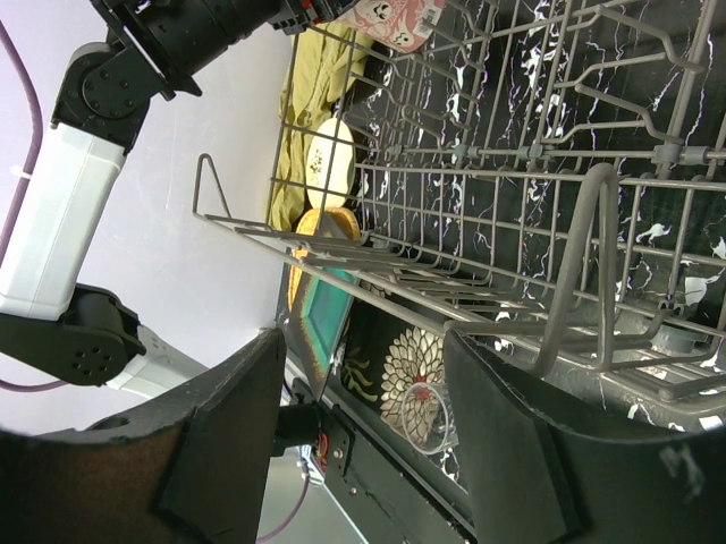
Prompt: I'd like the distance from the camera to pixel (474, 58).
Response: 47.8 centimeters.

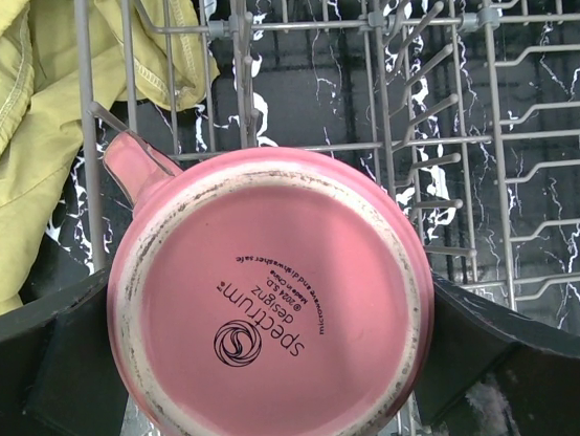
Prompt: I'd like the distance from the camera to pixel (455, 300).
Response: 10.5 centimeters.

